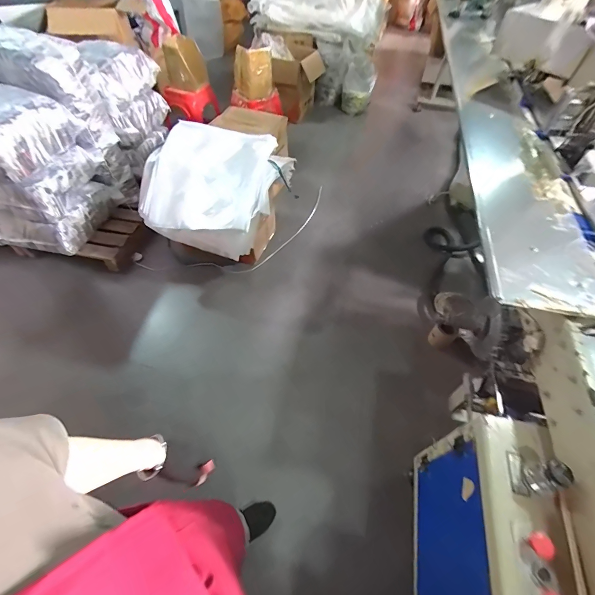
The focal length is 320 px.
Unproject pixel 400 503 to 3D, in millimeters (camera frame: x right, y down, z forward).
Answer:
(384, 769, 1196)

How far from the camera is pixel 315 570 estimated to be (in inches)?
44.92

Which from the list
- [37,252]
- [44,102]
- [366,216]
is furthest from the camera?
[366,216]

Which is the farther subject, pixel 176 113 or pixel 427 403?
pixel 176 113

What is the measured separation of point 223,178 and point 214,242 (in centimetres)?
34.4

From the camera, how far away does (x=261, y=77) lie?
2.294 meters

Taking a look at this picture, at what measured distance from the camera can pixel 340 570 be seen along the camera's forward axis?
1125 mm

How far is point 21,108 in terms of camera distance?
1.389 meters

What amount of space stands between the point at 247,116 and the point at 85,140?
104.6cm

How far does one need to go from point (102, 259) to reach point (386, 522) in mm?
1889

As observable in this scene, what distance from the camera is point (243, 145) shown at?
1.847 metres

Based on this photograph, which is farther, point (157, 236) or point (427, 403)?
point (157, 236)

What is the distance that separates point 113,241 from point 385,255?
1.723m

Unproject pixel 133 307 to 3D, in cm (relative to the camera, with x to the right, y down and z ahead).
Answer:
(-103.2, 6.5, 201.6)

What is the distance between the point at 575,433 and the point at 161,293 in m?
1.950

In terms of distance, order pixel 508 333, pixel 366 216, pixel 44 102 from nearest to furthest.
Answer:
pixel 508 333, pixel 44 102, pixel 366 216

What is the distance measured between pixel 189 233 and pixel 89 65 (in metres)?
1.055

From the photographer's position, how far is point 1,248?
1.884m

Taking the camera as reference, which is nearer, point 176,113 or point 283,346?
point 283,346

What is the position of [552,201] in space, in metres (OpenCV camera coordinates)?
(0.858, -0.324, 1.077)

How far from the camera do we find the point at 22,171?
1.355m

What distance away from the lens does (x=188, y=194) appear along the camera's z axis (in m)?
1.605

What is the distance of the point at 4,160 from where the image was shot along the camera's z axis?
1.248 m
